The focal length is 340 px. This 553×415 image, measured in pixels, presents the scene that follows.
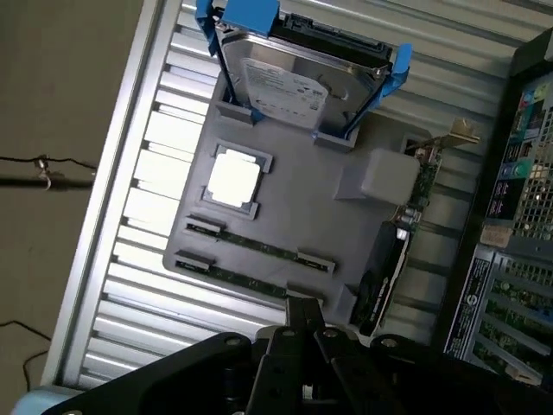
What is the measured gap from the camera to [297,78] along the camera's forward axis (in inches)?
8.49

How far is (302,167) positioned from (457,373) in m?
0.260

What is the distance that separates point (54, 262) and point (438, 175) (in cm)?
128.8

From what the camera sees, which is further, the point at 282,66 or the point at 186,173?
the point at 186,173

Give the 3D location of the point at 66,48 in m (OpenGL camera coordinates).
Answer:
(-0.726, 0.565, -1.168)

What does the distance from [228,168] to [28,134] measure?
1216 mm

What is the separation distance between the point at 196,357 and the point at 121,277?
0.286m

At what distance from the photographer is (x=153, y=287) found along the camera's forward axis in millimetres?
345

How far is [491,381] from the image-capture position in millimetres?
83

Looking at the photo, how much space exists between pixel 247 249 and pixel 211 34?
19.6 cm

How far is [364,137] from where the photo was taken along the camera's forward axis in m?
0.332

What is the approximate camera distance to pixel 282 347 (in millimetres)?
99

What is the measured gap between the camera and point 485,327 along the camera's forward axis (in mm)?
308

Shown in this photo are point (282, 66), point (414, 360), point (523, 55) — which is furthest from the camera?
point (523, 55)

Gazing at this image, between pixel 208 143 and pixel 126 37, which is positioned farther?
pixel 126 37

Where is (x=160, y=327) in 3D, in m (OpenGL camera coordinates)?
(-0.118, -0.118, -0.345)

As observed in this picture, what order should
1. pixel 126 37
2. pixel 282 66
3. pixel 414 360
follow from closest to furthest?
pixel 414 360 → pixel 282 66 → pixel 126 37

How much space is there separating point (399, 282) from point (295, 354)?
0.914ft

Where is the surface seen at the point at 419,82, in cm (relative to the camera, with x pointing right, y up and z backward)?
(14.3, 12.9, -33.7)

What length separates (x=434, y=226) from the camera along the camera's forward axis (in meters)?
0.341

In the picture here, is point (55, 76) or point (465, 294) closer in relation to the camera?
point (465, 294)

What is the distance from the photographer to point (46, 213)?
1.184m

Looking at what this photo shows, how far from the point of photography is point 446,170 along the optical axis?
33.9cm
